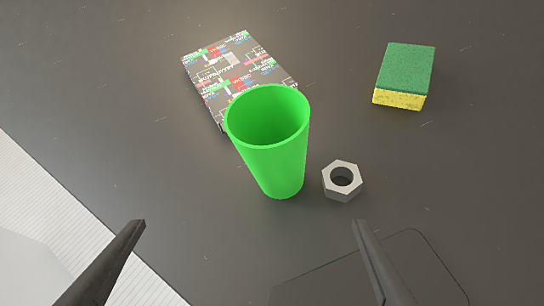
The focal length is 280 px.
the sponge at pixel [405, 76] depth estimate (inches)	13.8
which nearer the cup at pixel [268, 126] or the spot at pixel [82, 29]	cup at pixel [268, 126]
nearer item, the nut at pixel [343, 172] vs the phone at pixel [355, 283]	phone
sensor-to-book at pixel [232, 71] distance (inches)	16.8
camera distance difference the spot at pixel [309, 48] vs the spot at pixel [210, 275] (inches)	7.5
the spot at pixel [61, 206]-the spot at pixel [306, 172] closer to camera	spot at pixel [306, 172]
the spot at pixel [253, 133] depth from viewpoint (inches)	11.5
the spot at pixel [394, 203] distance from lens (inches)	11.5
